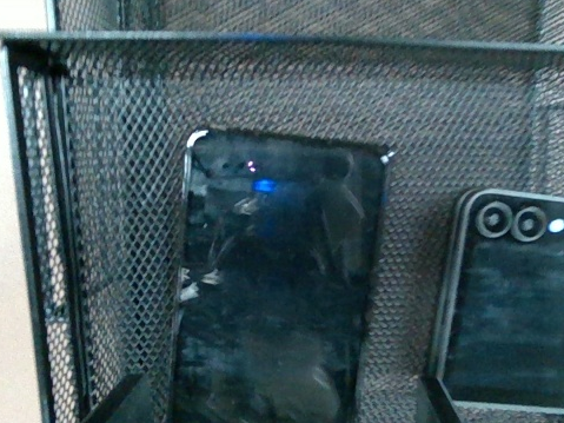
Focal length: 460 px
Give me the in-plane correction for aiming the gripper at the phone located at (x=284, y=209). I need it in cm. Use signs: + is right and down.
(0.0, -6.5)
